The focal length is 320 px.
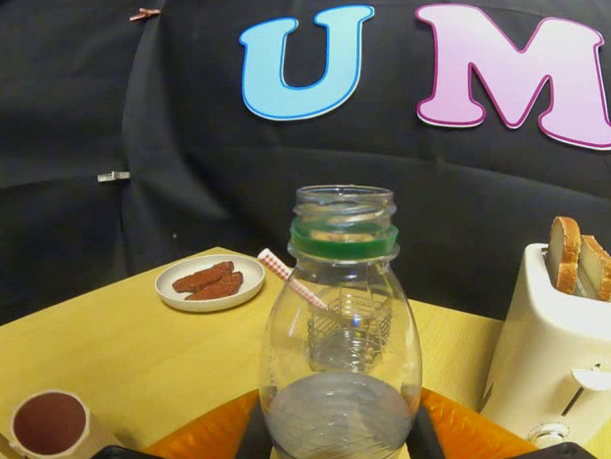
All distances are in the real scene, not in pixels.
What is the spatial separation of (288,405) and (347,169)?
555 millimetres

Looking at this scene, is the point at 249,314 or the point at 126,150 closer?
the point at 249,314

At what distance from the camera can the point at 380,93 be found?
525mm

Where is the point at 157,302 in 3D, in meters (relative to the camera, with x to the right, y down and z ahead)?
(-0.279, 0.145, 0.537)

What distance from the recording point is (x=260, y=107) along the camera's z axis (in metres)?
0.681

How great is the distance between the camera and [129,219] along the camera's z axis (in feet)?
3.263

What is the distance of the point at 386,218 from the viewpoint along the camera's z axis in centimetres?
9.1

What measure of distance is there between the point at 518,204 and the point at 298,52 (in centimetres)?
55.5

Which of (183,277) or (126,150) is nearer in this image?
(183,277)

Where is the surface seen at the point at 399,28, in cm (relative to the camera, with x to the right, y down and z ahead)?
(15.7, -43.8, 46.8)

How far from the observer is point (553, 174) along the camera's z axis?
1.279 feet

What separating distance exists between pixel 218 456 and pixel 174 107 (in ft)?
3.357

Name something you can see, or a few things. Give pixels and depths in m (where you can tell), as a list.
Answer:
- bottle (342, 359): 0.086 m
- table (118, 359): 0.356 m
- plate (210, 281): 0.575 m
- checked straw (292, 280)
- cup (49, 424)
- toaster (574, 341): 0.138 m

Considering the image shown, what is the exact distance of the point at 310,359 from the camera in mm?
88

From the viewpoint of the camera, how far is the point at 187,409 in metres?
0.275

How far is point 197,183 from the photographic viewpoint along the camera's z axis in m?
0.891

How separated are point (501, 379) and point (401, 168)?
1.413 feet

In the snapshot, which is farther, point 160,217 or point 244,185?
point 160,217
